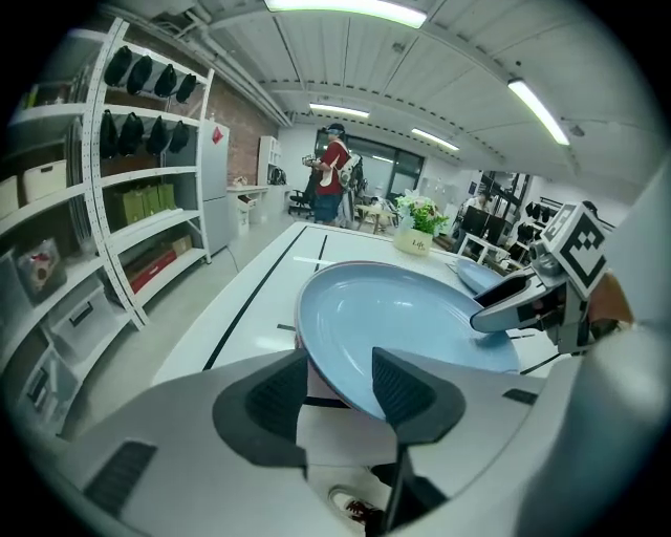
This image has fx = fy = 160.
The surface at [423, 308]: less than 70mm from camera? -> No
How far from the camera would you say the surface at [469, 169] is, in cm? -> 393.9cm
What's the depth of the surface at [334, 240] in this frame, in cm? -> 46.3cm
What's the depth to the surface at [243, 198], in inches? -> 86.9in
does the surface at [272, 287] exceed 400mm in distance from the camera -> No
